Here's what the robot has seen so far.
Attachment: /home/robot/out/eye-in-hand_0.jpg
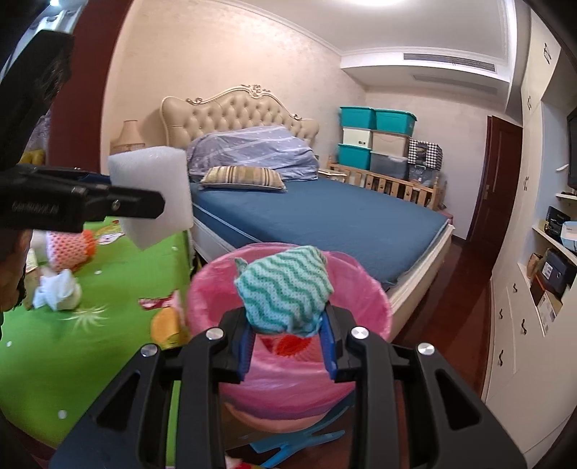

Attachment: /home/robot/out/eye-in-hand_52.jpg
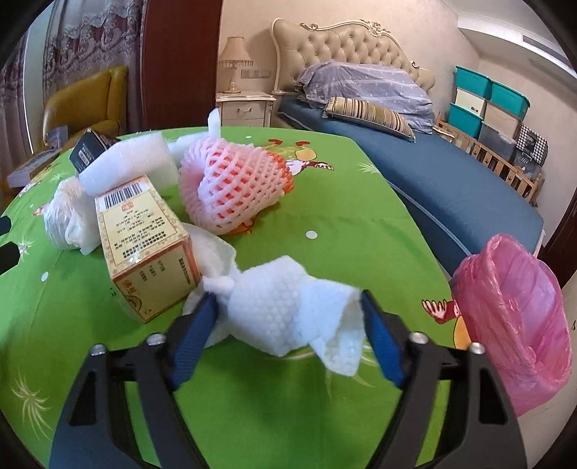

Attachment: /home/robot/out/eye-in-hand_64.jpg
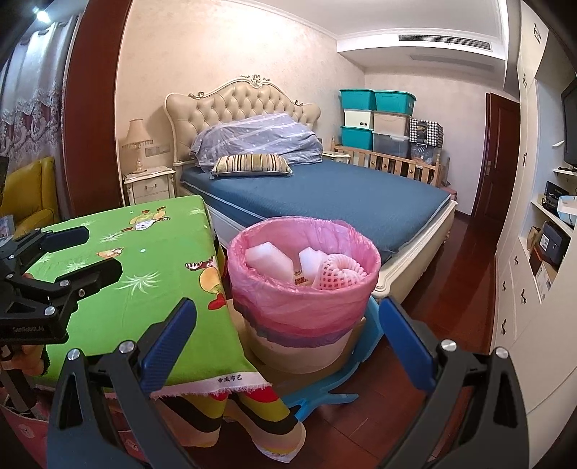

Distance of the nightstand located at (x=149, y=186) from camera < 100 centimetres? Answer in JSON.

{"result": false}

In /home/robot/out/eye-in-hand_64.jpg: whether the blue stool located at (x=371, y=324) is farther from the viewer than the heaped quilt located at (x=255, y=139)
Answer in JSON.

{"result": false}

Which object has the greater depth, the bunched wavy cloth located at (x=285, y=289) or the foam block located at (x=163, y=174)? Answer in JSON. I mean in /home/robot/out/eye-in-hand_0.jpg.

{"result": "foam block"}

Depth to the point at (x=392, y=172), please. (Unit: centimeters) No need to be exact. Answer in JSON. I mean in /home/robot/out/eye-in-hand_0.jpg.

{"result_cm": 269}

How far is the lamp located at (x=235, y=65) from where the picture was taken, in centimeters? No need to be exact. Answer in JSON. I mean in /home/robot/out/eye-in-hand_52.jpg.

{"result_cm": 132}

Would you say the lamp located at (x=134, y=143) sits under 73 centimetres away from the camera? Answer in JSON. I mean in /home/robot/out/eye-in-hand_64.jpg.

{"result": false}

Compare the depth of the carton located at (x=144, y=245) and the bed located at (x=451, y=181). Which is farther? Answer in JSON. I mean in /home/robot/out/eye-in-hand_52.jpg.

{"result": "bed"}

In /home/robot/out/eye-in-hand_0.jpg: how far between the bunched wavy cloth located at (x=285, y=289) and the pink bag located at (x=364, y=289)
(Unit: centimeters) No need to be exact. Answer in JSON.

{"result_cm": 21}

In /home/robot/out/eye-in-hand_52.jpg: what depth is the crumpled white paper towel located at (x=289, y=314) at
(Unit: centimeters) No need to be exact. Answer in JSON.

{"result_cm": 10}

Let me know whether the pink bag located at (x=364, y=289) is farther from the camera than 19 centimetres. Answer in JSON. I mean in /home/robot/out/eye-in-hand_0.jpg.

{"result": true}

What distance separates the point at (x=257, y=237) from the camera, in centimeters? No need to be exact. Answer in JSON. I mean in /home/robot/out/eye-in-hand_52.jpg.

{"result_cm": 19}

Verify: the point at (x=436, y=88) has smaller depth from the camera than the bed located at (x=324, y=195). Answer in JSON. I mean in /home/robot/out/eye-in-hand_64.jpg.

{"result": false}

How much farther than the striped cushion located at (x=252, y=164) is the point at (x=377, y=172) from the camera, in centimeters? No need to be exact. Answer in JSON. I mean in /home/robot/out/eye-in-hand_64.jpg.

{"result_cm": 47}

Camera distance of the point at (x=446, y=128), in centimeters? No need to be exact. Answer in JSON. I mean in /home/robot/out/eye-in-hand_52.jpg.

{"result_cm": 230}

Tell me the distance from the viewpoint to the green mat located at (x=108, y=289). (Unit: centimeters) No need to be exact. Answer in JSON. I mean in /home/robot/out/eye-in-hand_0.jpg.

{"result_cm": 22}

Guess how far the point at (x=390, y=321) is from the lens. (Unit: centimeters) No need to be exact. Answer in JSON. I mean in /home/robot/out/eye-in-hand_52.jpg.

{"result_cm": 8}

